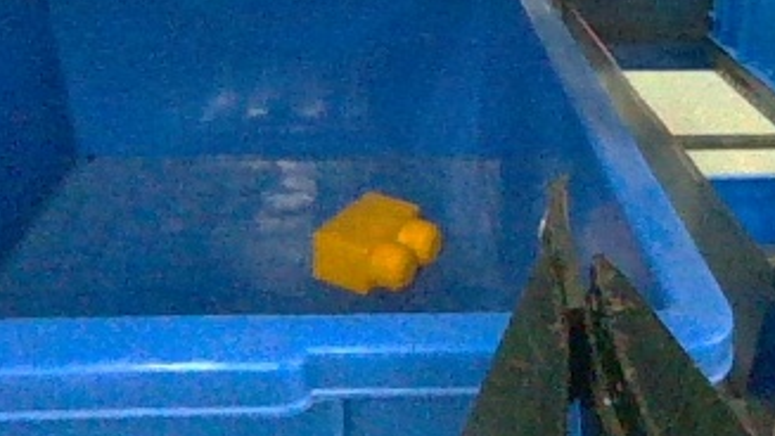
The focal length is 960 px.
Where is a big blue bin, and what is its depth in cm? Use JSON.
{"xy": [186, 356], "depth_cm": 23.5}
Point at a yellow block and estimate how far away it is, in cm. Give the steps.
Position in the image: (375, 240)
Edge pixels: (334, 286), (413, 207)
Apparent size = √((413 - 334)² + (286 - 207)²) = 112 px
Physical size ≈ 6.6 cm
Distance from the camera = focal length · physical size / apparent size = 960 · 6.6 / 112 = 56.6 cm
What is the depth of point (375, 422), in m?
0.25
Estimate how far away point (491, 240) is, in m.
0.61
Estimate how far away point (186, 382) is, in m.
0.23
